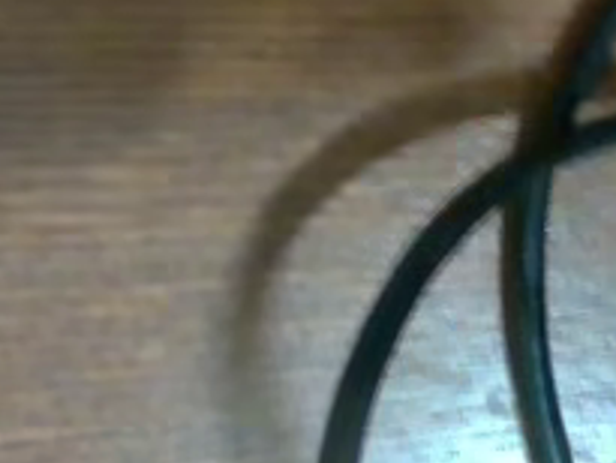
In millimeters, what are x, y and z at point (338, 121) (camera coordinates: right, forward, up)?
(5, 154, 17)

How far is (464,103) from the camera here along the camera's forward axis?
0.153 m

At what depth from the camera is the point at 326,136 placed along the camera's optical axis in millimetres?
154

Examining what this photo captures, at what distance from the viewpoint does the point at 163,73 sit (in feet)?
0.499

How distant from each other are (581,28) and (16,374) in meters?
0.102

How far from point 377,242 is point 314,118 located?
2.2 centimetres

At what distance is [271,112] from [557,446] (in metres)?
0.073

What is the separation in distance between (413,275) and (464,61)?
3.5 cm

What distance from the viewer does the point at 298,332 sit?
161mm

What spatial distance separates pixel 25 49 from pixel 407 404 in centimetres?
7.9

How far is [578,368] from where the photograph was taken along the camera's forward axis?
162mm

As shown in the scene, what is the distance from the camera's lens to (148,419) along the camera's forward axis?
0.164 m

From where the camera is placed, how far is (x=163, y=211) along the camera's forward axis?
15.7 centimetres

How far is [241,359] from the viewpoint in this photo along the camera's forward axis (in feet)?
0.531

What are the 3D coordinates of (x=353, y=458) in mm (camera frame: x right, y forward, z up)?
(7, 149, -34)

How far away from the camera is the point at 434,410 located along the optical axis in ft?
0.536

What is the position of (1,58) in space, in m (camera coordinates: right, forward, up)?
(-0.042, 0.152, 0.025)
